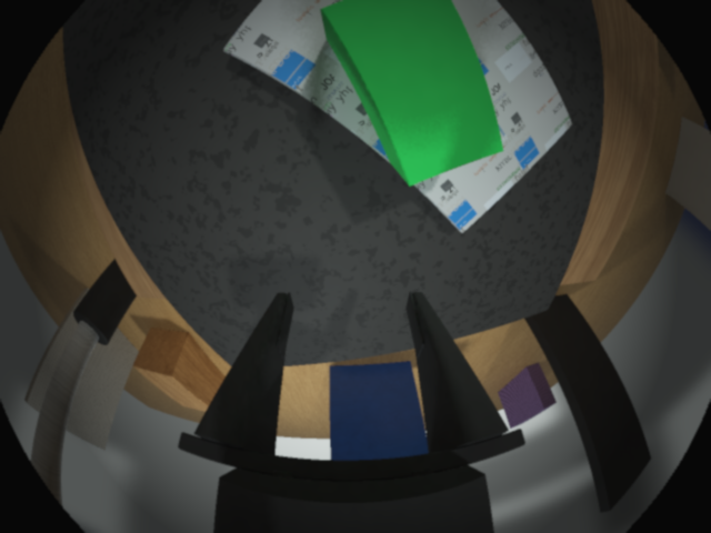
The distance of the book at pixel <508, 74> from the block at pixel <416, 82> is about 8.6 cm.
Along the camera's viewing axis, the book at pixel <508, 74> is 8.4 cm out.
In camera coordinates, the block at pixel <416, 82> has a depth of 6.2 cm.
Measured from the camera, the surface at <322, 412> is 222.8 cm away.
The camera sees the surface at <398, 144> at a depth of 7.6 cm.
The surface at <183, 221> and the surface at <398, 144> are 15.9 cm apart.
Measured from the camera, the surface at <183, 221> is 14.3 cm away.
